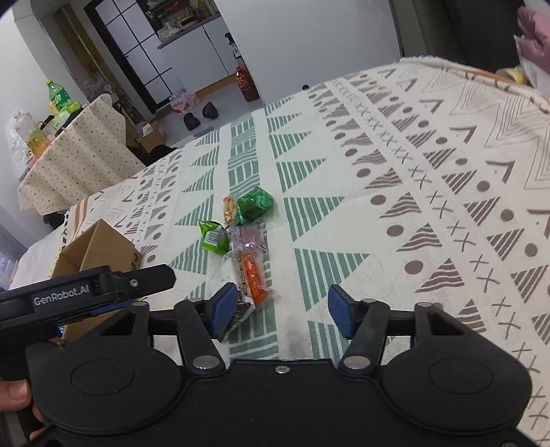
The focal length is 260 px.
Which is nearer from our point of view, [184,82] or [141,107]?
[184,82]

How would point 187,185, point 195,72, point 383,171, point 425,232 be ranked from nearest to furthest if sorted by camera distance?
point 425,232, point 383,171, point 187,185, point 195,72

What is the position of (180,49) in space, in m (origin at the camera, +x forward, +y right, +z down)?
(1.956, -1.007, -1.758)

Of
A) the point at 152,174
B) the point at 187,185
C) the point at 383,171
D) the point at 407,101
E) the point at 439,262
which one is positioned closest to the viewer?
the point at 439,262

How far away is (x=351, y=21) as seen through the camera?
1048mm

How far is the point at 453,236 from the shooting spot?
0.208m

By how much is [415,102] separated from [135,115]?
132.85 inches

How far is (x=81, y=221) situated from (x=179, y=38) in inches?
88.19

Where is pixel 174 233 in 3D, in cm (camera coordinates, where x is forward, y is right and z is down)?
(37.7, -16.9, 1.2)

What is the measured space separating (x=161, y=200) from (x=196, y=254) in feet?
0.641

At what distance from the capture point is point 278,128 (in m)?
0.455

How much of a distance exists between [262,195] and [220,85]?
2518mm

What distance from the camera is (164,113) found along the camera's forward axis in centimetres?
258.3

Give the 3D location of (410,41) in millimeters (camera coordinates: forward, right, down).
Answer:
(1019, 716, -1030)

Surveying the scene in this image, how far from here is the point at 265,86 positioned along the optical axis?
1.345 m

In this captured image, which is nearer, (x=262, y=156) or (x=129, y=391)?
(x=129, y=391)

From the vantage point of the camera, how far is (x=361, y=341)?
66 millimetres

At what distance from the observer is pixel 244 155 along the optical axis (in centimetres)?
43.6

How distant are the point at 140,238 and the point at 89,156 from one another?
582 mm

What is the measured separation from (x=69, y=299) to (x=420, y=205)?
30.5 centimetres

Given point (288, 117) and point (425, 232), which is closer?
point (425, 232)

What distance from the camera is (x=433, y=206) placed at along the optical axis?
23.9 cm

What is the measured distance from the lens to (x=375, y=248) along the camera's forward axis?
0.238 m
